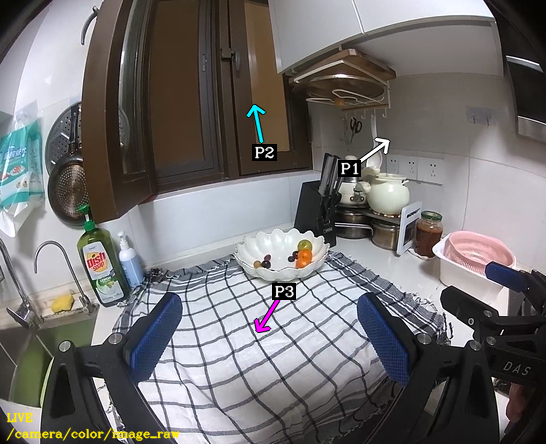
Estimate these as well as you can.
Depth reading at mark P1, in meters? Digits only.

0.745

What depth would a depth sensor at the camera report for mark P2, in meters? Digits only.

0.754

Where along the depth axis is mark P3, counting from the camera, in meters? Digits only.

0.396

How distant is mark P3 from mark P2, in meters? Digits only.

0.771

